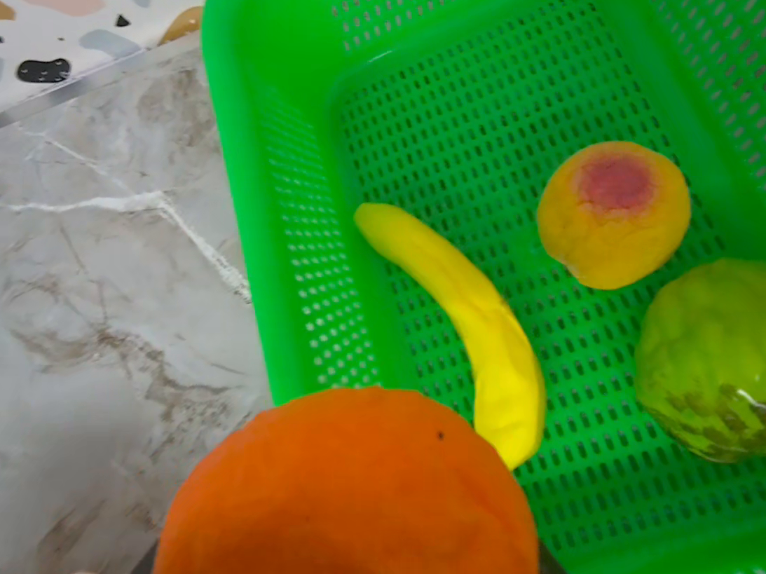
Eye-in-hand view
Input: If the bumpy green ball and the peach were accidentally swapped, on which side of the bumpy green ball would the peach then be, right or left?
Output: Right
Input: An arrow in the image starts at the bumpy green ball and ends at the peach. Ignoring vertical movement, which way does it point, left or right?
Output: Left
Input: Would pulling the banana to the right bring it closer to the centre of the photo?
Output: No
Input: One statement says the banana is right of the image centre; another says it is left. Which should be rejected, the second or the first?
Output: The second
